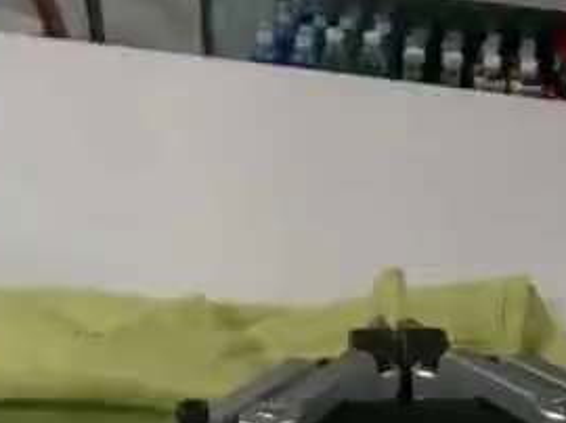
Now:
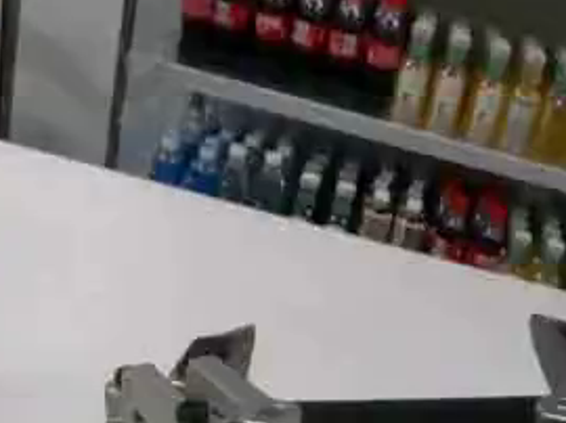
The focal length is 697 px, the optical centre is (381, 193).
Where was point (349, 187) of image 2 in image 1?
[455, 56]
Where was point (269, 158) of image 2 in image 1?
[368, 37]
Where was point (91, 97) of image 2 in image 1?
[178, 7]
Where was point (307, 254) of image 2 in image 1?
[442, 121]
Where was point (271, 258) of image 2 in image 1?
[404, 130]
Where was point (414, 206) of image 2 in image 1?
[528, 67]
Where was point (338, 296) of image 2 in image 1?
[487, 162]
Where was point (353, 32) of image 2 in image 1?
out of view
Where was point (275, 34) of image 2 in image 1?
out of view
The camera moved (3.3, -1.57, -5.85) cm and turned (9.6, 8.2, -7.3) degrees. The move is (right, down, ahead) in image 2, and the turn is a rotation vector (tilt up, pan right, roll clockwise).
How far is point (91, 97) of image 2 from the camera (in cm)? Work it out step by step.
Match in image 1: (178, 7)
Lens distortion: small
Corrected for the turn = (178, 7) rotated by (-9.6, -8.2, 7.3) degrees = (92, 91)
Disparity in y = 91 - 97 = -6 px, too small to triangulate
Estimated depth ≈ 199.6 cm
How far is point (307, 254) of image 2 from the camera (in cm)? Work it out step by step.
Match in image 1: (442, 121)
Lens distortion: small
Corrected for the turn = (442, 121) rotated by (-9.6, -8.2, 7.3) degrees = (343, 240)
Disparity in x = 343 - 307 = 36 px
Pixels from centre = 343 - 381 = -38 px
Depth = (focal length * move right - pixels from centre * move ahead) / disparity = (697 * 3.3 - (-38) * (-5.85)) / 36 = (2300.1 - 222.3) / 36 = 2077.8 / 36 = 57.7 cm
